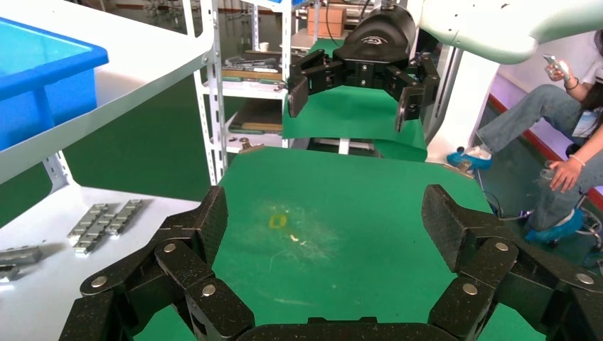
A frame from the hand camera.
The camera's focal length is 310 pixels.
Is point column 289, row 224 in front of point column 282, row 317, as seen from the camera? no
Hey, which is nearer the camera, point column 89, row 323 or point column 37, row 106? point column 89, row 323
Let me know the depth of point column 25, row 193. approximately 180 centimeters
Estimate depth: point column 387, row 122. approximately 133 centimeters
